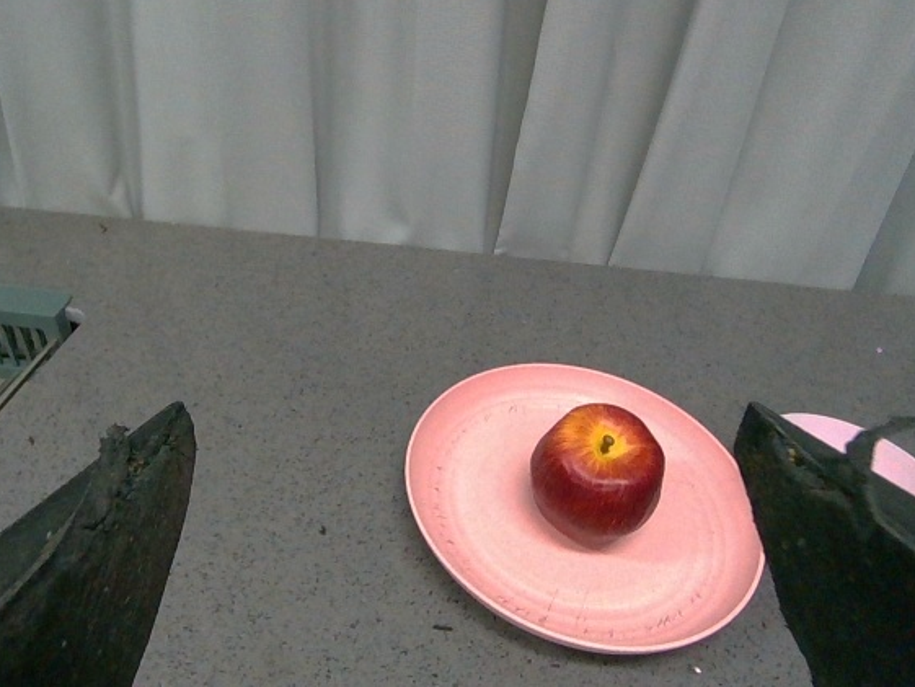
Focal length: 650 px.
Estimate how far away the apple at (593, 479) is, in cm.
39.9
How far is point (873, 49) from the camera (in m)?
0.579
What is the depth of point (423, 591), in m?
0.386
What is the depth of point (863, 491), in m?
0.076
